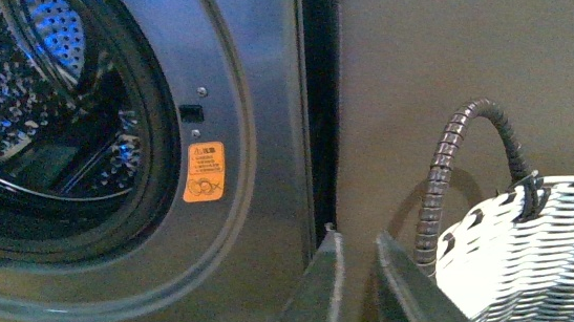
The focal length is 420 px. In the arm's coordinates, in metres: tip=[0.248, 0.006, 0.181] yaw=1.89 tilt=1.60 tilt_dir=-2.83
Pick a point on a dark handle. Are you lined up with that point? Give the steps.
Dark handle: at (450, 136)
Where the gripper would land, going straight down: (345, 241)
Error right in the image ≈ 0.061 m
Error up in the image ≈ 0.115 m
Image right, in the arm's axes = (cos(yaw), sin(yaw)) = (cos(1.89), sin(1.89)) = (-0.314, 0.949)
Image up, in the arm's axes = (-sin(yaw), cos(yaw)) = (-0.949, -0.314)
Move = error right × image right + error up × image up = 0.061 × (-0.314, 0.949) + 0.115 × (-0.949, -0.314) = (-0.128, 0.022) m
Goal = tip + move = (0.248, 0.006) + (-0.128, 0.022) = (0.120, 0.028) m
Distance to move = √((-0.128)² + 0.022²) = 0.130 m
Lined up (within 0.02 m)? 0.130 ≥ 0.02, so no
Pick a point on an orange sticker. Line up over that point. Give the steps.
Orange sticker: at (205, 170)
Where the gripper would land, going straight down: (345, 241)
Error right in the image ≈ -0.104 m
Error up in the image ≈ 0.225 m
Image right, in the arm's axes = (cos(yaw), sin(yaw)) = (cos(1.89), sin(1.89)) = (-0.314, 0.949)
Image up, in the arm's axes = (-sin(yaw), cos(yaw)) = (-0.949, -0.314)
Move = error right × image right + error up × image up = -0.104 × (-0.314, 0.949) + 0.225 × (-0.949, -0.314) = (-0.181, -0.169) m
Goal = tip + move = (0.248, 0.006) + (-0.181, -0.169) = (0.067, -0.163) m
Distance to move = √((-0.181)² + (-0.169)²) = 0.248 m
Already lined up (within 0.02 m)? 0.248 ≥ 0.02, so no
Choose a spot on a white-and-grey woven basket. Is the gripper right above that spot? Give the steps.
White-and-grey woven basket: at (564, 270)
Where the gripper would land, going straight down: (345, 241)
Error right in the image ≈ 0.197 m
Error up in the image ≈ 0.182 m (measured in the arm's xy plane; from this camera angle, the point appears below the landing spot)
Image right, in the arm's axes = (cos(yaw), sin(yaw)) = (cos(1.89), sin(1.89)) = (-0.314, 0.949)
Image up, in the arm's axes = (-sin(yaw), cos(yaw)) = (-0.949, -0.314)
Move = error right × image right + error up × image up = 0.197 × (-0.314, 0.949) + 0.182 × (-0.949, -0.314) = (-0.235, 0.130) m
Goal = tip + move = (0.248, 0.006) + (-0.235, 0.130) = (0.013, 0.136) m
Distance to move = √((-0.235)² + 0.130²) = 0.269 m
Lined up (within 0.02 m)? 0.269 ≥ 0.02, so no
